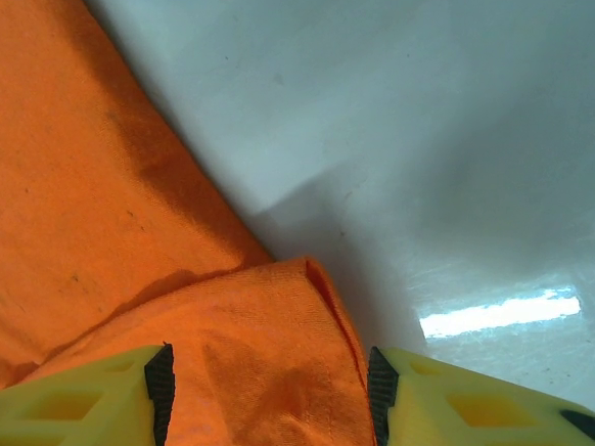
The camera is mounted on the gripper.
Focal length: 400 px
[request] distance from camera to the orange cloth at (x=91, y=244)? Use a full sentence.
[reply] Seen from the camera, the orange cloth lies at a depth of 7.0 inches.
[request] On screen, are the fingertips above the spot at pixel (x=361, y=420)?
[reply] Yes.
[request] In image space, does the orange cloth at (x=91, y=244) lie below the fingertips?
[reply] No.
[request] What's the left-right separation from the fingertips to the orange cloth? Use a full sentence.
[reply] The horizontal offset in the image from the tool tip to the orange cloth is 3.1 inches left.
